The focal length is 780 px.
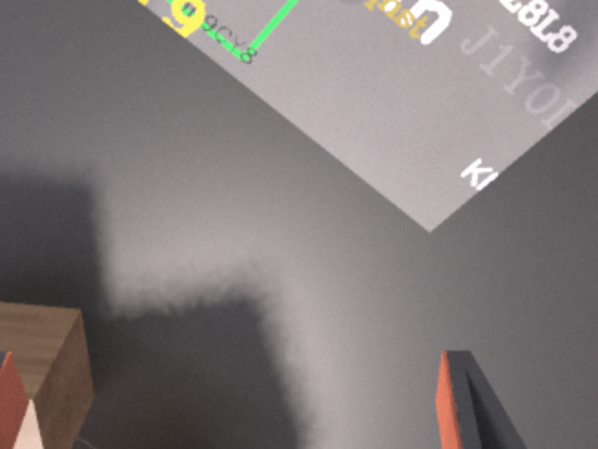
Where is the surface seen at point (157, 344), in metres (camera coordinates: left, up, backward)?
(0.038, -0.032, -0.211)

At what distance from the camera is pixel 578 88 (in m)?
0.14

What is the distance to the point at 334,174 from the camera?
6.92 inches

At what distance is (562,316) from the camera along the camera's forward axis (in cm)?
19.1

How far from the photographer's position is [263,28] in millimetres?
144

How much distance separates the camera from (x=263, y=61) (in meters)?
0.15

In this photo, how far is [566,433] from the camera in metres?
0.21

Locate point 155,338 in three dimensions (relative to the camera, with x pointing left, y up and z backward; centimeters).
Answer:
(3.8, -3.0, -21.0)

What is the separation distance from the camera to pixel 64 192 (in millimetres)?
187

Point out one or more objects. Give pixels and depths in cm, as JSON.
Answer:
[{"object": "cube", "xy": [42, 369], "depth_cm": 18.9}]

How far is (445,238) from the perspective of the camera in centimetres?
18.2
